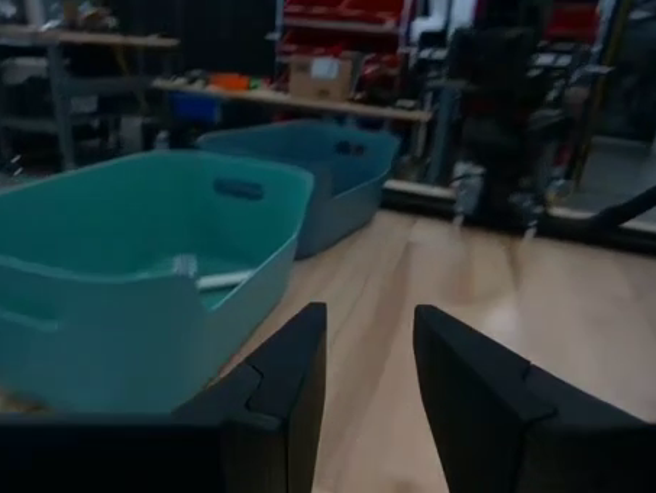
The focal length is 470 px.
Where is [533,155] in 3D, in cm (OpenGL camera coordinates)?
(29.9, 13.1, -67.3)

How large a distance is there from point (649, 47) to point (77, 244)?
592.1cm

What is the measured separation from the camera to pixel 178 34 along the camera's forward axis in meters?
4.305

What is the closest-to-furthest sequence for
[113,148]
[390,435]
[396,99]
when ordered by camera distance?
[390,435] < [396,99] < [113,148]

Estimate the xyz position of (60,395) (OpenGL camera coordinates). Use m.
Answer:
(-0.169, -0.094, -0.296)

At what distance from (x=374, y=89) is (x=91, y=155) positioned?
8.373ft

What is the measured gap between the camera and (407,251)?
0.615 m

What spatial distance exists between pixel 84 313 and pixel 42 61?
13.768 ft

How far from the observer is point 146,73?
3.880 metres

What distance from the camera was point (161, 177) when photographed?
493 mm

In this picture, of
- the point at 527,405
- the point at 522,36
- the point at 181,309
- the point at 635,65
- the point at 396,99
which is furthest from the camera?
the point at 635,65

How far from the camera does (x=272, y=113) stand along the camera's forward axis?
3.291 metres

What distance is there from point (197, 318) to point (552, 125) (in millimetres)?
686

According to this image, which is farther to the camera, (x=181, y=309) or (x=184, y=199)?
(x=184, y=199)

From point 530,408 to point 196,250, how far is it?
499 mm

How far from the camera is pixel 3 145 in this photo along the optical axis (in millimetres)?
3528

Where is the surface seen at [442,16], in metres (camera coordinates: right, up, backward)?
(0.583, 1.169, -2.368)

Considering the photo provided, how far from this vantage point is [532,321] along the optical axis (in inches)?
18.59

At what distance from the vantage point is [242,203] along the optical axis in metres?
0.500

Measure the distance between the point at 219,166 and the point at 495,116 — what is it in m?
0.401

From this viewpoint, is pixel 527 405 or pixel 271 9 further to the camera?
pixel 271 9

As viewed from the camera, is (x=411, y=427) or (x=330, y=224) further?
(x=330, y=224)

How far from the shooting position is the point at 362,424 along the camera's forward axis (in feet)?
1.065
